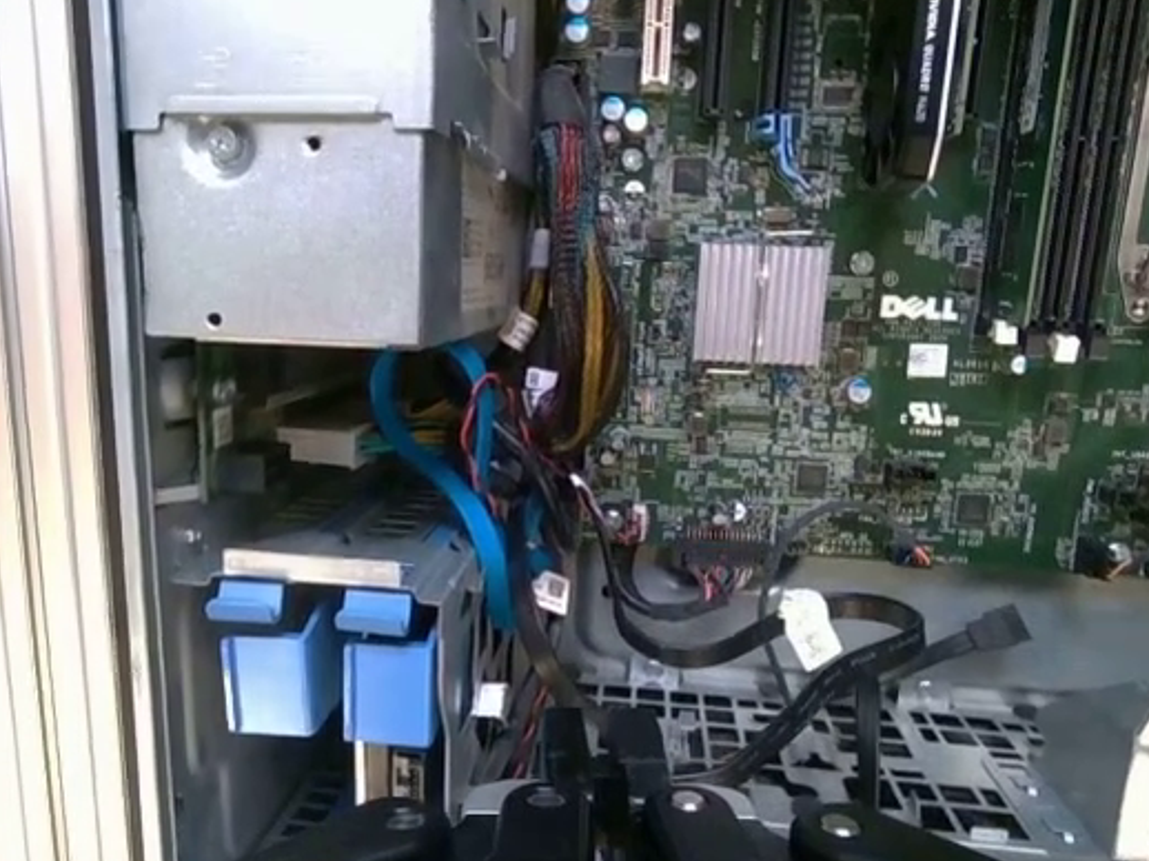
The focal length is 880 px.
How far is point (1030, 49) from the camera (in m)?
0.268
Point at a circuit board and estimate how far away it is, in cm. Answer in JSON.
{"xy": [1012, 453], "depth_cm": 30.8}
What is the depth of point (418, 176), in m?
0.175
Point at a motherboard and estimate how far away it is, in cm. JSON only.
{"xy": [888, 149], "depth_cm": 24.5}
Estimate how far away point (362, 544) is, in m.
0.215
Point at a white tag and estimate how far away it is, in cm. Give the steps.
Position in the image: (804, 613)
Opposite edges: (795, 590), (824, 664)
Apparent size = √((824 − 795)² + (664 − 590)²) = 79 px
True size ≈ 2.1 cm
Distance from the camera = focal length × true size ÷ apparent size = 880 × 2.1 ÷ 79 = 23.4 cm
